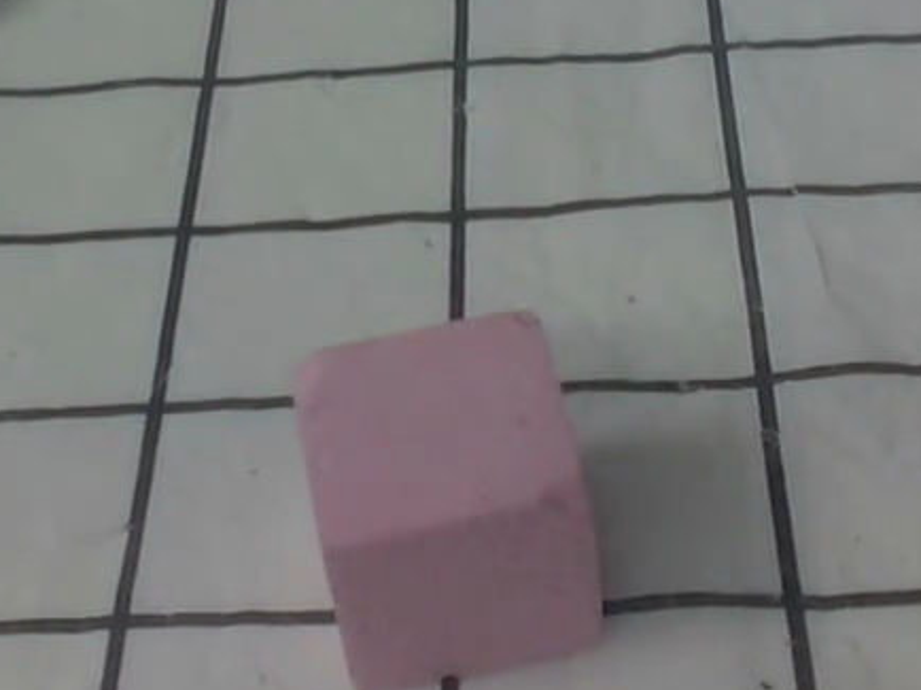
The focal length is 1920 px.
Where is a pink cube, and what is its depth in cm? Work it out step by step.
Position in the image: (455, 497)
Edge pixels: (414, 329), (486, 672)
Apparent size = sqrt((486 - 414)^2 + (672 - 329)^2) = 350 px
Real size ≈ 4.8 cm
Depth = focal length * real size / apparent size = 1920 * 4.8 / 350 = 26.3 cm
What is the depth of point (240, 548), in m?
0.286
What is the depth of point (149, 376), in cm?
31.3
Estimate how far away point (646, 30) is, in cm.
36.0
